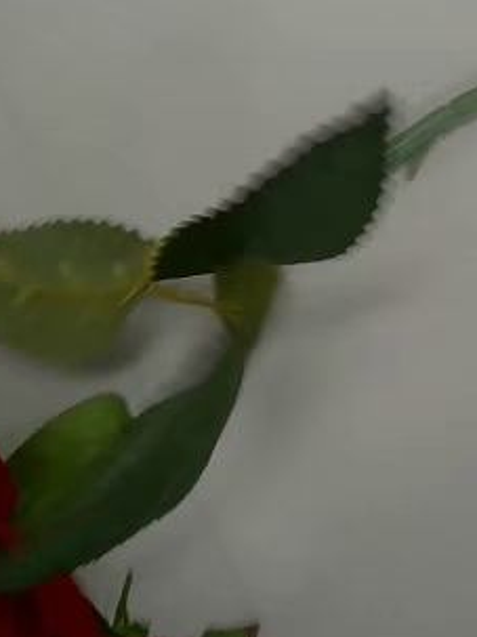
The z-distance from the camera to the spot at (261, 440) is 7.5 in.
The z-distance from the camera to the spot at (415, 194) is 8.3 in.
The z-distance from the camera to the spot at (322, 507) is 7.7 in.
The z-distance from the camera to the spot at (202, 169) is 7.5 in.
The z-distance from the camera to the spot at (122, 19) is 7.4 in.
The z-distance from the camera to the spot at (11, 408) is 6.8 in.
